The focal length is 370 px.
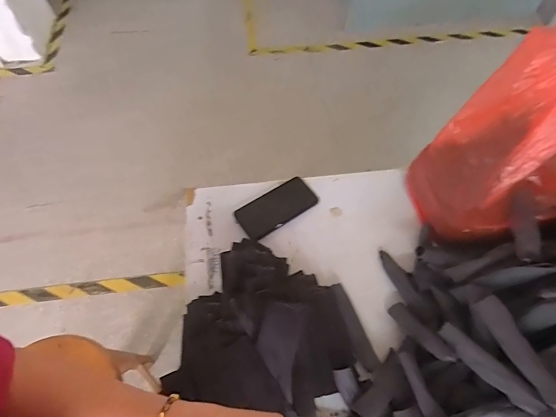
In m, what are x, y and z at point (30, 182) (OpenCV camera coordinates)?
(-1.175, -0.122, 1.769)

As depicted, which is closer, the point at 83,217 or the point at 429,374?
the point at 429,374

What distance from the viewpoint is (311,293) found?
640 millimetres

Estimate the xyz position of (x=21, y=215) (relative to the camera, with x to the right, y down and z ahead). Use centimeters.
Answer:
(-114.5, 3.3, 166.6)

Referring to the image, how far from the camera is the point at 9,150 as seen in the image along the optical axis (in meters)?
1.855

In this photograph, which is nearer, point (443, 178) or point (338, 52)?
point (443, 178)

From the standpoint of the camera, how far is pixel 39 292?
147.1 cm

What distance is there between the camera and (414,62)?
2.129 m

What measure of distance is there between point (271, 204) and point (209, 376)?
33.7 cm

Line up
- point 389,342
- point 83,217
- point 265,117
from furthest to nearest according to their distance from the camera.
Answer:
1. point 265,117
2. point 83,217
3. point 389,342

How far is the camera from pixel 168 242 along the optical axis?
1.581 meters

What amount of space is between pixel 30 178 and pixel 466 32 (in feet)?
8.713

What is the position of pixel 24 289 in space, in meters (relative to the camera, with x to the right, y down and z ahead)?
(-1.003, 0.320, 1.476)

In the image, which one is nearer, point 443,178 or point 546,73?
point 546,73

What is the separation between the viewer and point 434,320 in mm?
627

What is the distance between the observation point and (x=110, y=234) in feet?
5.275

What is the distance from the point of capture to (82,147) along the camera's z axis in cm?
204.4

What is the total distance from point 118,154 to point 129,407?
1.942 m

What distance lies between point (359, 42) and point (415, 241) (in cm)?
206.9

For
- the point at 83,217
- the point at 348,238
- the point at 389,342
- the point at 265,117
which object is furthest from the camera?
the point at 265,117

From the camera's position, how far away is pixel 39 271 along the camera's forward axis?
1.512 m

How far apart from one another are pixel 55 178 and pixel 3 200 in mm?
232

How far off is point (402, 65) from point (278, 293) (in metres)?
1.939
